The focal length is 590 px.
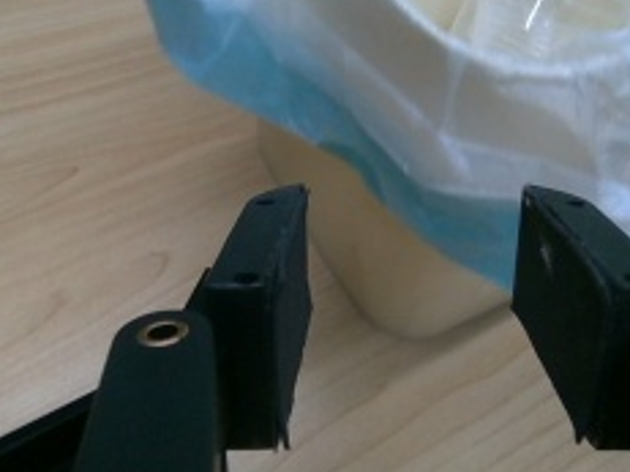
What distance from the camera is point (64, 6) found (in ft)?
1.129

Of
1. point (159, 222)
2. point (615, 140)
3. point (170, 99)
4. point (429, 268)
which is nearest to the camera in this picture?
point (615, 140)

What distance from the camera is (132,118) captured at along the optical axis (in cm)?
29.9

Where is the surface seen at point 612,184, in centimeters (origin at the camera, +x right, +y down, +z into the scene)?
(6.4, -1.1, 12.3)

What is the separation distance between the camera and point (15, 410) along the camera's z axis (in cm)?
21.6

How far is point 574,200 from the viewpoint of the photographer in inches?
3.57

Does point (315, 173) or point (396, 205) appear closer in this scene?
point (396, 205)

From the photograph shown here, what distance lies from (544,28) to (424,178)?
18.0 centimetres

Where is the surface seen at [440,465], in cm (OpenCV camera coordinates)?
(4.5, 8.2, 21.4)

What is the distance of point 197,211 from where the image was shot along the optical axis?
269mm

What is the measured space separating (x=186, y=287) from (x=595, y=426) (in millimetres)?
192

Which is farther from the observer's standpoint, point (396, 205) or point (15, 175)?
point (15, 175)

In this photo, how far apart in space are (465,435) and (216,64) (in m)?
0.158

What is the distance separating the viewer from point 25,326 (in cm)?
23.4

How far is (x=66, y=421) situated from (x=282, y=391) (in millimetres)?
27

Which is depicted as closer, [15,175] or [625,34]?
[625,34]

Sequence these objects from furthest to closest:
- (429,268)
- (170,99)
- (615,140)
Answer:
(170,99) → (429,268) → (615,140)

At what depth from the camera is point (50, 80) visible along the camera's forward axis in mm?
310

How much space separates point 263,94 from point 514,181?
0.077m

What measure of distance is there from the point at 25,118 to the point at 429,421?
0.765ft

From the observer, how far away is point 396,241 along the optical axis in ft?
0.629

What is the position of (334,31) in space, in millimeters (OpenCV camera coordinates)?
(5, -53, 150)

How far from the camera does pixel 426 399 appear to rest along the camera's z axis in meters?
0.227
